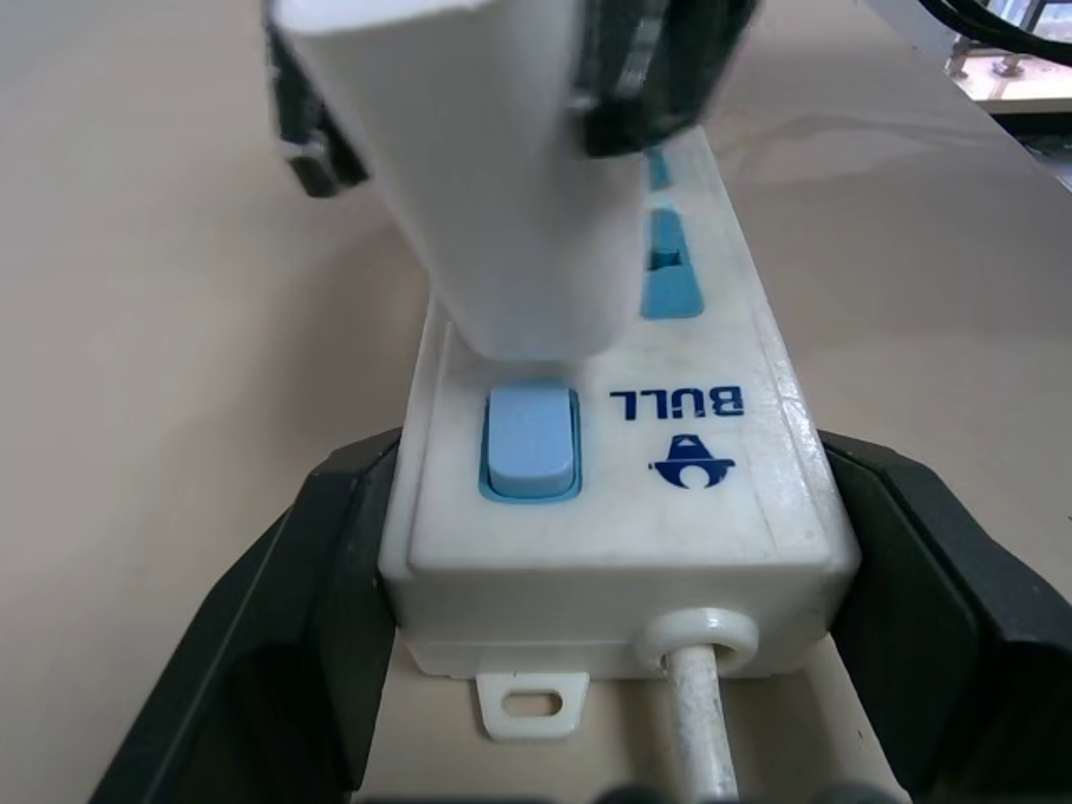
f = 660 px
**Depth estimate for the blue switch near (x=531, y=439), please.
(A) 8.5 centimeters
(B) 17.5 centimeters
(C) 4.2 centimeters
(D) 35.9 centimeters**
A

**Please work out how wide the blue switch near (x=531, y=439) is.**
1.2 centimeters

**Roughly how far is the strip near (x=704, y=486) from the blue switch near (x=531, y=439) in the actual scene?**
2.3 centimeters

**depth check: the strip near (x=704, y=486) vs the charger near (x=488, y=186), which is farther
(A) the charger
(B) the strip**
B

